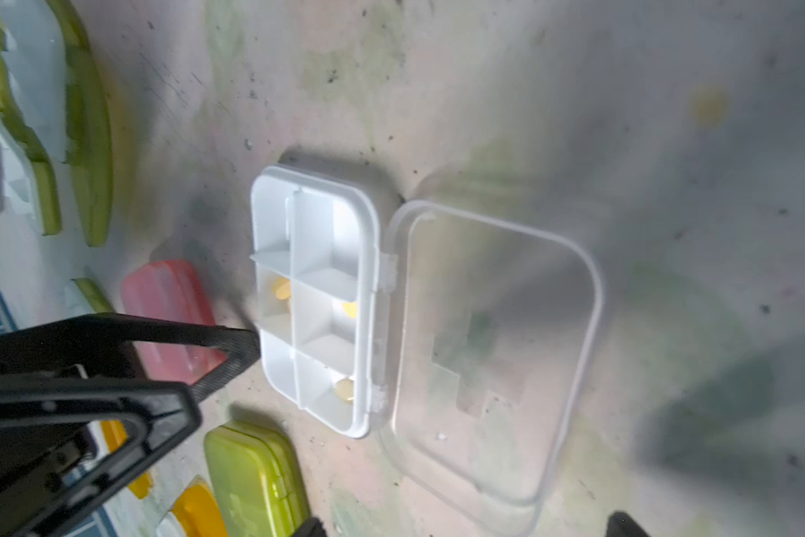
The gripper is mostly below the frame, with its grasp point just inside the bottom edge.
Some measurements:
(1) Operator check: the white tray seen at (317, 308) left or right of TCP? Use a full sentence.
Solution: Compared with the jaws, the white tray seen at (317, 308) is off to the left.
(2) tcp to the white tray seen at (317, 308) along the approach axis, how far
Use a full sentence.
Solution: The gripper's remaining advance to be level with the white tray seen at (317, 308) is 3.1 inches.
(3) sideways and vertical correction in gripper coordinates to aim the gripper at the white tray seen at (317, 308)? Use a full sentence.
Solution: To line the gripper up with the white tray seen at (317, 308) in its own frame, it should move 2.3 inches left and 0.8 inches up.
